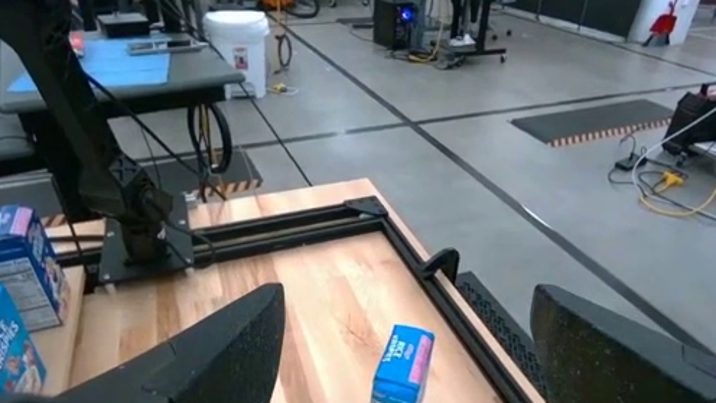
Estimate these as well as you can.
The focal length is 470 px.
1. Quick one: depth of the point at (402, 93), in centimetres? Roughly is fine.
394 centimetres
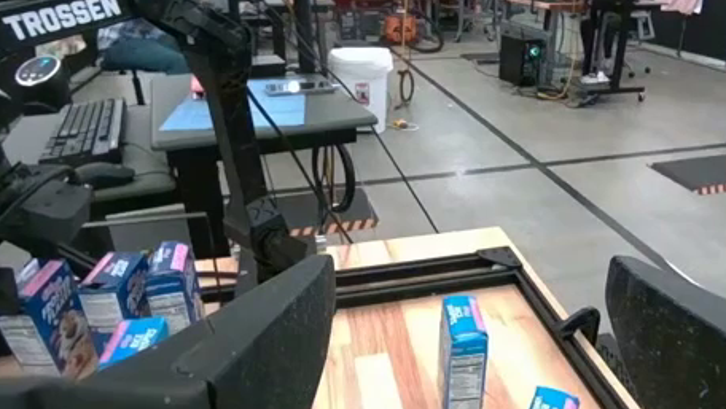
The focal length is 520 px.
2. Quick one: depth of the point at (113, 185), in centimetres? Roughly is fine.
102 centimetres
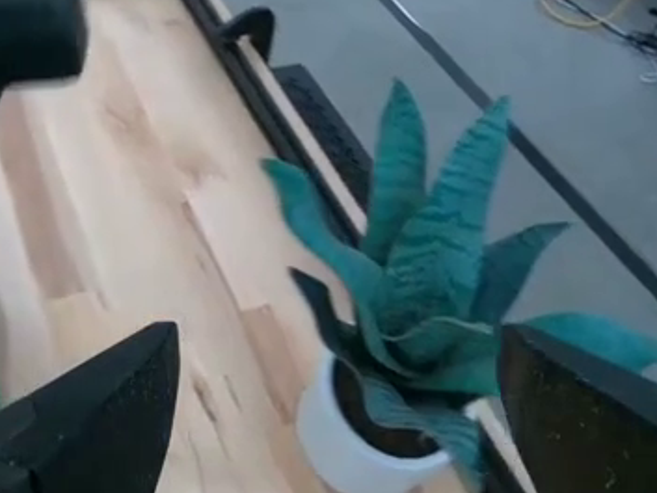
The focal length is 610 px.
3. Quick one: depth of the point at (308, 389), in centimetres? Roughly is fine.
40 centimetres
